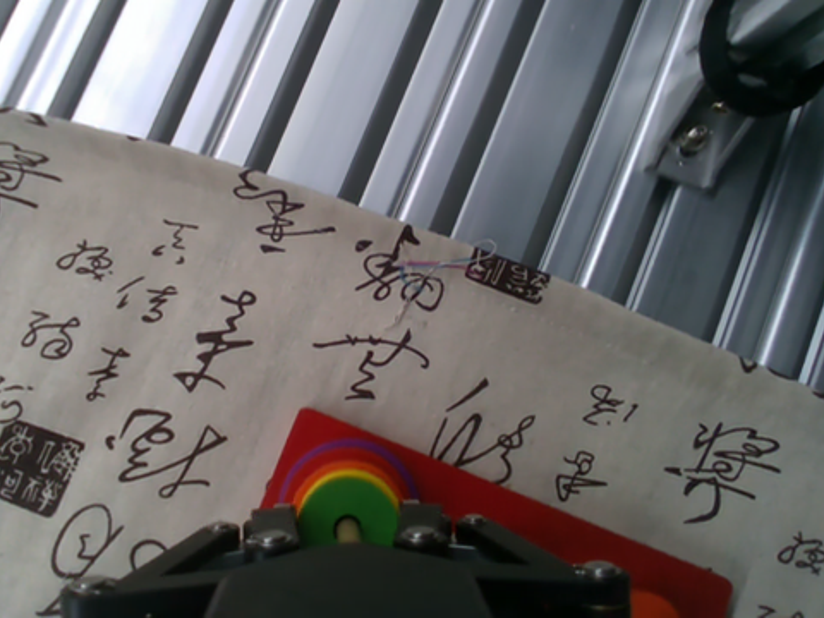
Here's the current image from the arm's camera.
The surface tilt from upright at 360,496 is 75 deg.
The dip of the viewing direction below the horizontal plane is 80 deg.
